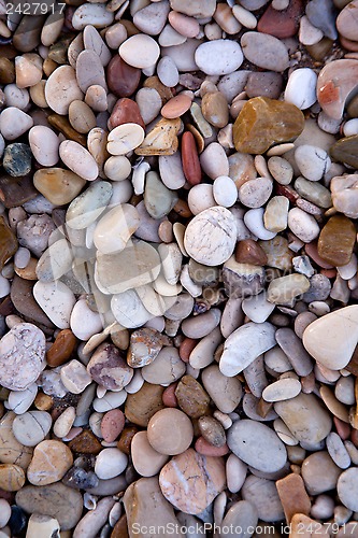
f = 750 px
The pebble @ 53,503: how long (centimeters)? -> 4.8 centimeters.
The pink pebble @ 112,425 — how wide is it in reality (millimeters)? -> Roughly 16 millimeters.
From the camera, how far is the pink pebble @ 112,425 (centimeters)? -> Somewhere near 55.4 centimeters.
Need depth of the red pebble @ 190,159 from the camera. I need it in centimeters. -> The red pebble @ 190,159 sits about 53.5 centimeters away.
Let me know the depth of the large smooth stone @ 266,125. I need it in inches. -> The camera is 20.6 inches from the large smooth stone @ 266,125.
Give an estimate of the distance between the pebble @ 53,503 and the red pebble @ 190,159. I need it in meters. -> It's about 0.268 meters.
